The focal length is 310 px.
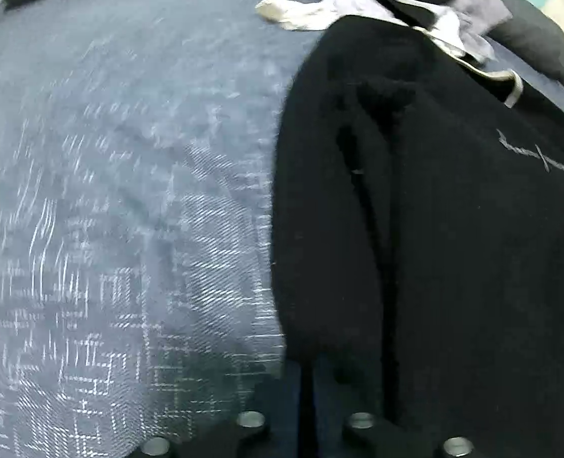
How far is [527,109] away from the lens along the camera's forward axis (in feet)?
0.961

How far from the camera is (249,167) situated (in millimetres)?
164

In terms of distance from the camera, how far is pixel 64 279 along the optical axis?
0.369 feet

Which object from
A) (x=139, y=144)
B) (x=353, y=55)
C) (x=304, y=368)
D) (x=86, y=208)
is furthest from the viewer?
(x=353, y=55)

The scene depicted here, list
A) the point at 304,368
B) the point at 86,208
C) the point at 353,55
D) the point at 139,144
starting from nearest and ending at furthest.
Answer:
the point at 304,368, the point at 86,208, the point at 139,144, the point at 353,55

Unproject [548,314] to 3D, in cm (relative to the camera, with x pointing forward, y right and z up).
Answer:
(12.3, 15.2, -4.2)

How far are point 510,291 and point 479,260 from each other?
0.087ft

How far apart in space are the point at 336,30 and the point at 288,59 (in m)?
0.049

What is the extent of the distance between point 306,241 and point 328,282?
0.021 meters

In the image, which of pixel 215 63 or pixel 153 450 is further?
pixel 215 63

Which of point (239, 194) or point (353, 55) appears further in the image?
point (353, 55)

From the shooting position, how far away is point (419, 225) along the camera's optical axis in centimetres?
13.8

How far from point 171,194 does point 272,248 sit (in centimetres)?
5.6

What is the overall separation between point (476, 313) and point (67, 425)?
0.615ft

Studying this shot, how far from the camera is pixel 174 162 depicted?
0.512 ft

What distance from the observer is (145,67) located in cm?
20.8

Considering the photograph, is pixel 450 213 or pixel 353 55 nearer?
pixel 450 213

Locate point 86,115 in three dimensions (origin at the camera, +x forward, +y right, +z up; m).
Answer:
(0.168, -0.130, 0.080)

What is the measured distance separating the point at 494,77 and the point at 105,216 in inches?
16.98

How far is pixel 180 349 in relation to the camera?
11.0cm

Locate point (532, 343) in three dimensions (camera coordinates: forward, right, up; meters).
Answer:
(0.115, 0.131, -0.054)

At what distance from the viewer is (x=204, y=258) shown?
13.2 cm

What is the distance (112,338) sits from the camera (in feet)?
0.348
